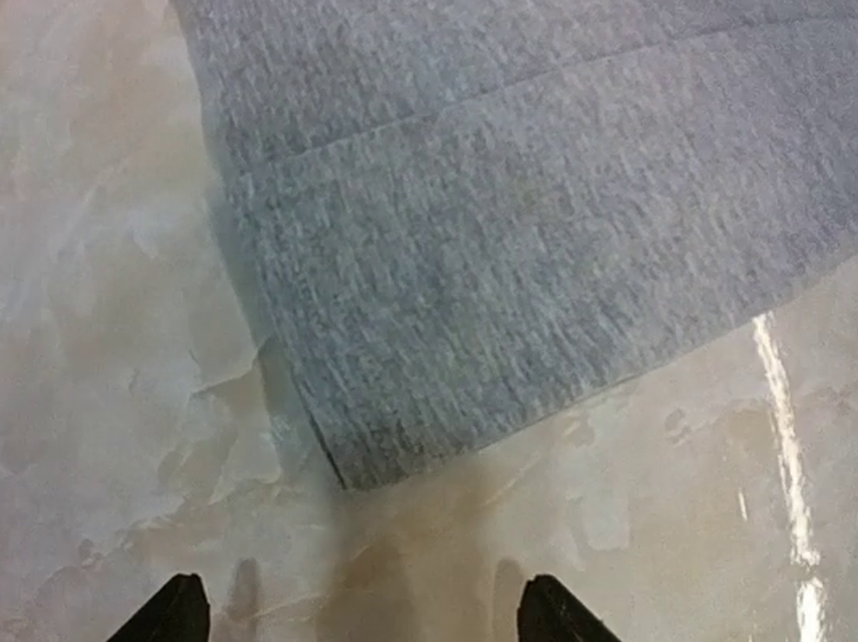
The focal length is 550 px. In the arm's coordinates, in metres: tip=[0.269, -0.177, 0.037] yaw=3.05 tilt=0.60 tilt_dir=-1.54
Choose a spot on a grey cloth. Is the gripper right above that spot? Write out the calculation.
Grey cloth: at (523, 171)
Going straight down, the gripper lands at: (374, 561)
Gap right in the picture ≈ 0.040 m
Gap up in the picture ≈ 0.100 m
Picture right, in the arm's axes = (cos(yaw), sin(yaw)) = (cos(3.05), sin(3.05)) = (-0.996, 0.091)
Picture up, in the arm's axes = (-sin(yaw), cos(yaw)) = (-0.091, -0.996)
Move = gap right · picture right + gap up · picture up = 0.040 · (-0.996, 0.091) + 0.100 · (-0.091, -0.996) = (-0.049, -0.096) m
Goal = tip + move = (0.269, -0.177) + (-0.049, -0.096) = (0.220, -0.273) m
Length of the move = √((-0.049)² + (-0.096)²) = 0.108 m
Lined up (within 0.02 m)? 0.108 ≥ 0.02, so no
